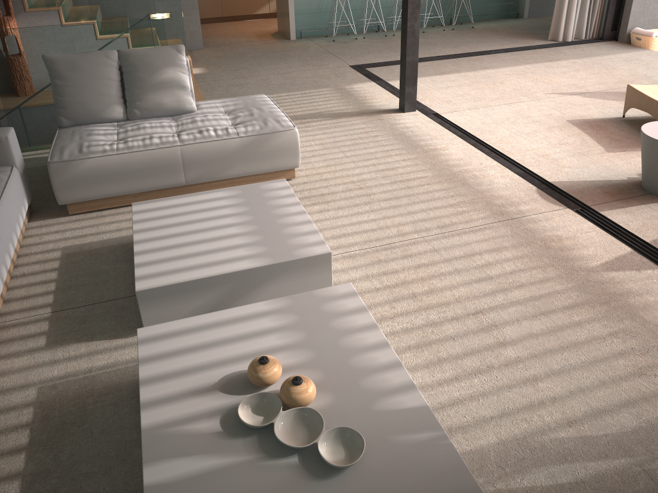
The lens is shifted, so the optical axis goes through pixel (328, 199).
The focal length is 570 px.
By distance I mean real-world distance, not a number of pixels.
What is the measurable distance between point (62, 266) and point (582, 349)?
2.65m

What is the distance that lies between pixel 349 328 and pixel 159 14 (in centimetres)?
543

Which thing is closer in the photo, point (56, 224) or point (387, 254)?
point (387, 254)

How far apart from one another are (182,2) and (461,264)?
246 inches

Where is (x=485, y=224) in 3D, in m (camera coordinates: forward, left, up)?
(3.39, -0.93, -0.16)

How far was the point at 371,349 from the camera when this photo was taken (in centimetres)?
210

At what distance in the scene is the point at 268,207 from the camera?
314 centimetres

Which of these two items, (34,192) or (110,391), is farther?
(34,192)

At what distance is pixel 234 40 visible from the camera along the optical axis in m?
8.58

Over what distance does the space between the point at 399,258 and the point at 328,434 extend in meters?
1.47

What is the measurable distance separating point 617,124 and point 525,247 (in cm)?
242

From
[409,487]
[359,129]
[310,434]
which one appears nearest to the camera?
[409,487]

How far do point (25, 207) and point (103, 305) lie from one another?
1061 mm

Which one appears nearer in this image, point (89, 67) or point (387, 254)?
point (387, 254)

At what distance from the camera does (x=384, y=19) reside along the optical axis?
8945mm

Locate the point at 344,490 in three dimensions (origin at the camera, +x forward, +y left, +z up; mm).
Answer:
(1591, -44, -817)

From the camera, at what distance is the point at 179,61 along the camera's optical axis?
13.5 feet

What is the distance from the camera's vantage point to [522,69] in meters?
6.66

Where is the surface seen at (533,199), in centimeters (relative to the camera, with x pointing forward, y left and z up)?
(367, -132, 0)

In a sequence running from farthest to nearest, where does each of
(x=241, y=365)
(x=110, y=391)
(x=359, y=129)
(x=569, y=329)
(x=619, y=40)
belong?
(x=619, y=40)
(x=359, y=129)
(x=569, y=329)
(x=110, y=391)
(x=241, y=365)

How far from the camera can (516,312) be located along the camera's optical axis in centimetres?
265

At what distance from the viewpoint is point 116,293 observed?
9.45 ft

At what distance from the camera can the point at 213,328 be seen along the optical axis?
2.23m
